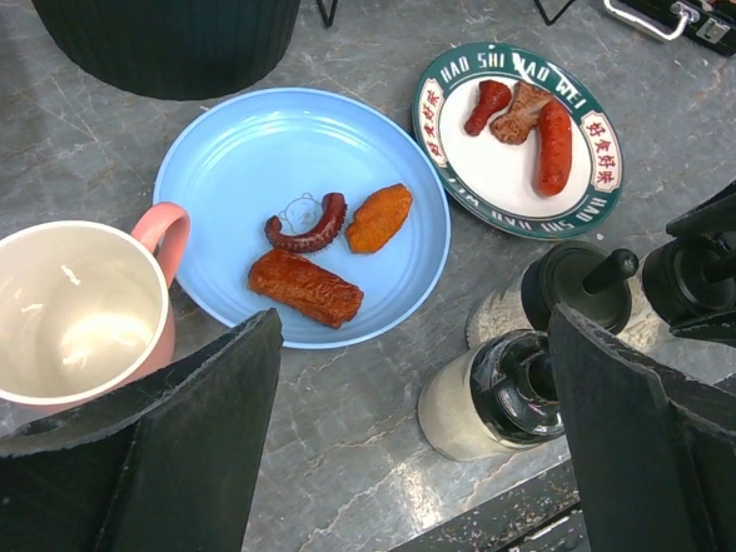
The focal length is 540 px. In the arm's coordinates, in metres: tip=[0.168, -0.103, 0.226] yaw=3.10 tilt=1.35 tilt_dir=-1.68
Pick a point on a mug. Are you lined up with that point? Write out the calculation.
Mug: pixel (58, 308)
Going straight down, the gripper lands at: (314, 431)
Error right in the image ≈ -0.143 m
Error up in the image ≈ 0.049 m
Image right, in the arm's axes = (cos(yaw), sin(yaw)) = (cos(3.10), sin(3.10)) = (-0.999, 0.042)
Image up, in the arm's axes = (-sin(yaw), cos(yaw)) = (-0.042, -0.999)
Move = error right × image right + error up × image up = -0.143 × (-0.999, 0.042) + 0.049 × (-0.042, -0.999) = (0.141, -0.055) m
Target = tip + move = (0.168, -0.103) + (0.141, -0.055) = (0.309, -0.158) m
Length of the move = √(0.141² + (-0.055)²) = 0.151 m
Lined up (within 0.02 m)? 0.151 ≥ 0.02, so no
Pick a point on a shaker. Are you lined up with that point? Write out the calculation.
Shaker: pixel (490, 411)
Going straight down, the gripper lands at: (314, 431)
Error right in the image ≈ 0.076 m
Error up in the image ≈ 0.000 m
Image right, in the arm's axes = (cos(yaw), sin(yaw)) = (cos(3.10), sin(3.10)) = (-0.999, 0.042)
Image up, in the arm's axes = (-sin(yaw), cos(yaw)) = (-0.042, -0.999)
Move = error right × image right + error up × image up = 0.076 × (-0.999, 0.042) + 0.000 × (-0.042, -0.999) = (-0.076, 0.003) m
Target = tip + move = (0.168, -0.103) + (-0.076, 0.003) = (0.092, -0.100) m
Length of the move = √((-0.076)² + 0.003²) = 0.076 m
Lined up (within 0.02 m)? 0.076 ≥ 0.02, so no
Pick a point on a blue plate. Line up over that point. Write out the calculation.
Blue plate: pixel (283, 145)
Going straight down, the gripper lands at: (314, 431)
Error right in the image ≈ -0.042 m
Error up in the image ≈ 0.201 m
Image right, in the arm's axes = (cos(yaw), sin(yaw)) = (cos(3.10), sin(3.10)) = (-0.999, 0.042)
Image up, in the arm's axes = (-sin(yaw), cos(yaw)) = (-0.042, -0.999)
Move = error right × image right + error up × image up = -0.042 × (-0.999, 0.042) + 0.201 × (-0.042, -0.999) = (0.034, -0.203) m
Target = tip + move = (0.168, -0.103) + (0.034, -0.203) = (0.202, -0.306) m
Length of the move = √(0.034² + (-0.203)²) = 0.206 m
Lined up to begin with (within 0.02 m)? 0.206 ≥ 0.02, so no
